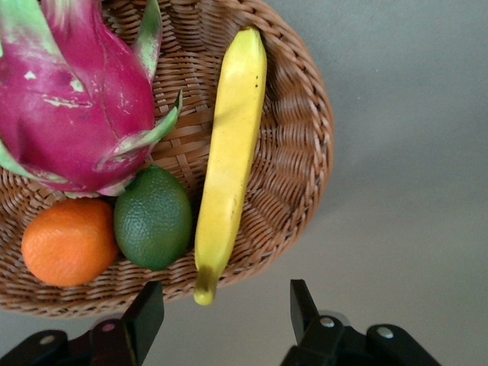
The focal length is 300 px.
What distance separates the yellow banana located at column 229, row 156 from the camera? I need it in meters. 0.226 meters
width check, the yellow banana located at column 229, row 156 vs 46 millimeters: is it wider no
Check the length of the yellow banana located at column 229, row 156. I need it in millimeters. 189 millimeters
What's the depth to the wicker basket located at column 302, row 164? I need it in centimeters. 23.4 centimeters
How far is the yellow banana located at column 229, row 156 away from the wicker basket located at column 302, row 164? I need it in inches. 2.3 inches
